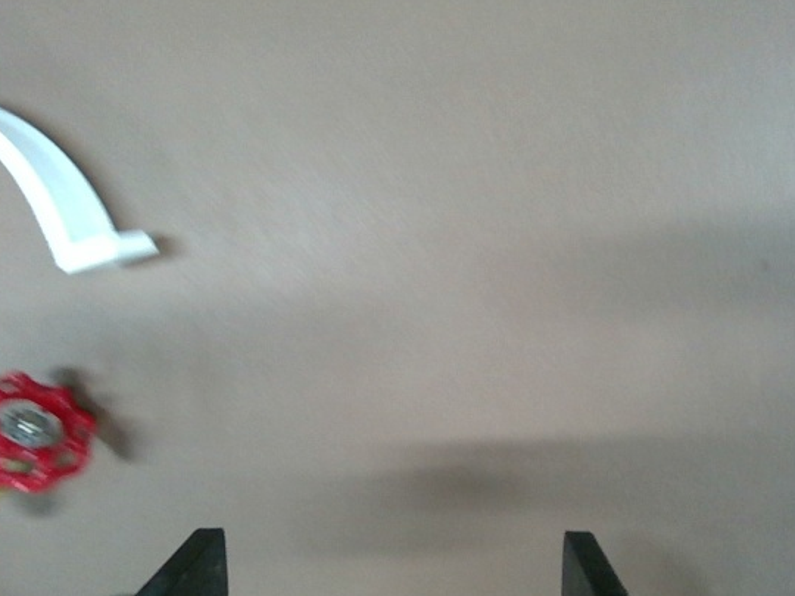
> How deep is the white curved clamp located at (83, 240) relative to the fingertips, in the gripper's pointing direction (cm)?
6.0cm
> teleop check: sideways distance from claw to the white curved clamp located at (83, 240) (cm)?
Left 12.2cm
